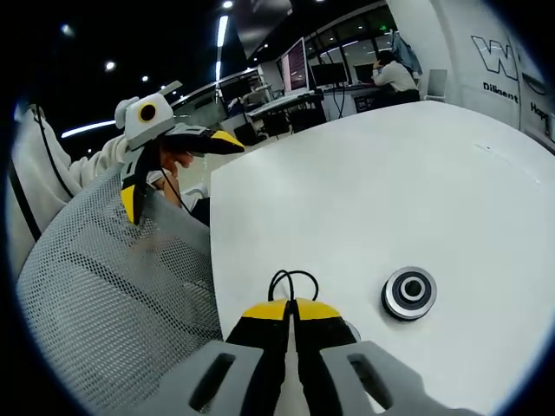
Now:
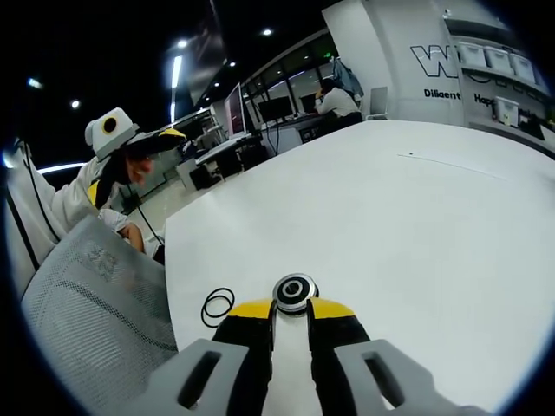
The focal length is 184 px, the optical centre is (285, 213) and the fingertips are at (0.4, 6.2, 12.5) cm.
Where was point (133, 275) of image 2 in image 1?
[165, 235]
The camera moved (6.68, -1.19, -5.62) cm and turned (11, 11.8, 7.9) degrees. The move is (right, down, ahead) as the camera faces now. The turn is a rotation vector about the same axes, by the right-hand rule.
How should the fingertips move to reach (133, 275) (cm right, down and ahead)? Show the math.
Match in image 1: (165, 235)
Lens distortion: too large to triangulate
Depth ≈ 21.3 cm
Right of the camera ≈ -24.8 cm
Down from the camera ≈ 10.2 cm
From the fingertips = (right, down, depth) − fingertips = (-24.8, 10.2, 21.3) − (0.4, 6.2, 12.5) = (-25.2, 4.0, 8.8) cm
Would closing now pinch that exact spot? no
